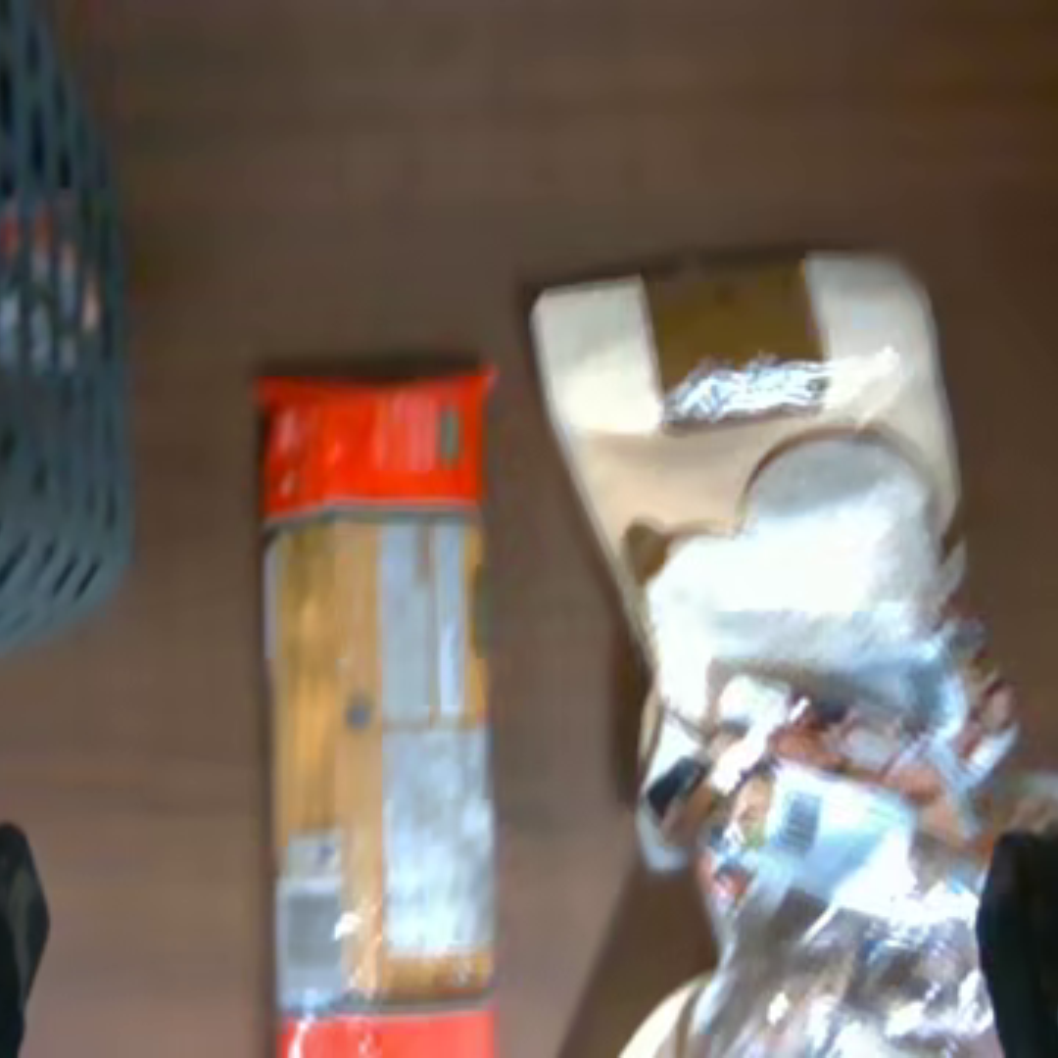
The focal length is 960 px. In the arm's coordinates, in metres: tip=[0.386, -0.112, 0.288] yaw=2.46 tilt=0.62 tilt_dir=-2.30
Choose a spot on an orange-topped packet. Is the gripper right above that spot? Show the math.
Orange-topped packet: pixel (377, 445)
Spot straight below the gripper: (494, 756)
Gap right in the picture ~ -0.047 m
Gap up in the picture ~ 0.119 m
Picture right, in the arm's axes = (cos(yaw), sin(yaw)) = (cos(2.46), sin(2.46)) = (-0.777, 0.630)
Picture up, in the arm's axes = (-sin(yaw), cos(yaw)) = (-0.630, -0.777)
Move = gap right * picture right + gap up * picture up = -0.047 * (-0.777, 0.630) + 0.119 * (-0.630, -0.777) = (-0.038, -0.122) m
Target = tip + move = (0.386, -0.112) + (-0.038, -0.122) = (0.348, -0.234) m
Length of the move = sqrt((-0.038)**2 + (-0.122)**2) = 0.128 m
Lined up (within 0.02 m)? 0.128 >= 0.02, so no
